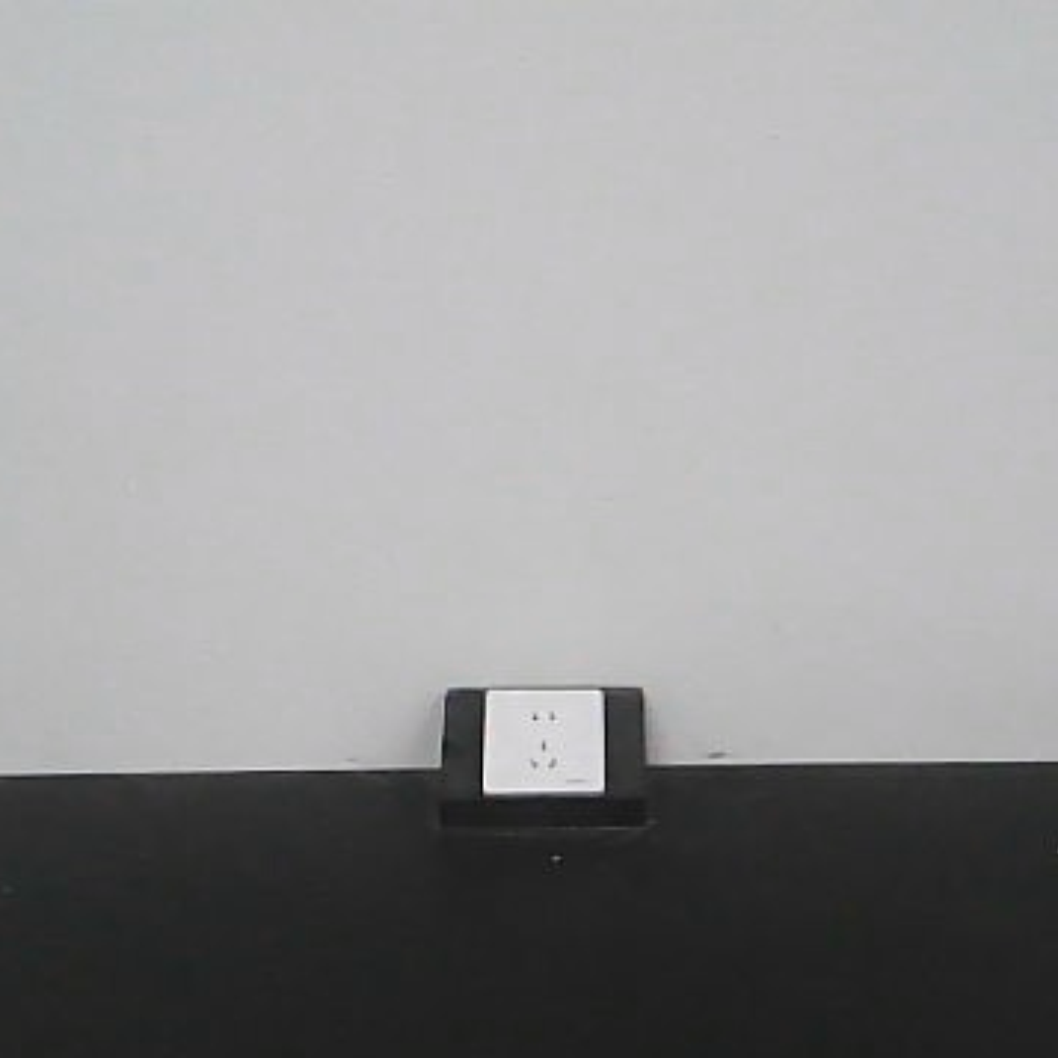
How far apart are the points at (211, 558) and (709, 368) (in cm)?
37.3
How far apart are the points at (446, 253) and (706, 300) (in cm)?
17.4
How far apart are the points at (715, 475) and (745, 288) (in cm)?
12.7
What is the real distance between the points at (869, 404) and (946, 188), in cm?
14.6
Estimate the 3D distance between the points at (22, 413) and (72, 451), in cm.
4.0
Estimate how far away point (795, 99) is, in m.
0.924
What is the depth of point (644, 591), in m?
1.057
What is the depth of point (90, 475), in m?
1.013
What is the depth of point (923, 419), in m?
1.010
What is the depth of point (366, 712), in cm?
109.1
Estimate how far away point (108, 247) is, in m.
0.948
